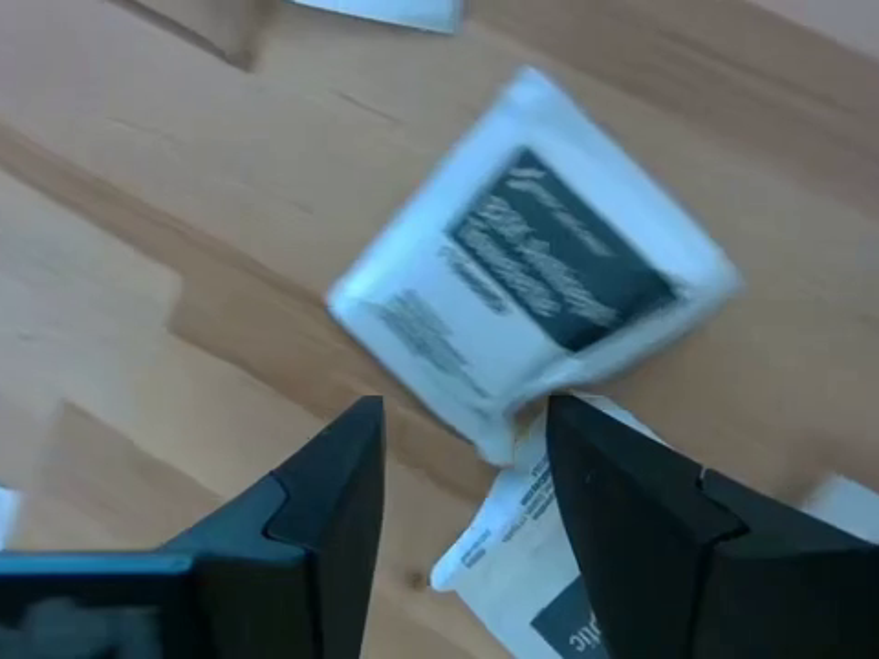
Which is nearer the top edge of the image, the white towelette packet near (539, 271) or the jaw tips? the white towelette packet near (539, 271)
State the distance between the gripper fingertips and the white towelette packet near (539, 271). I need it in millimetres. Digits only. 30
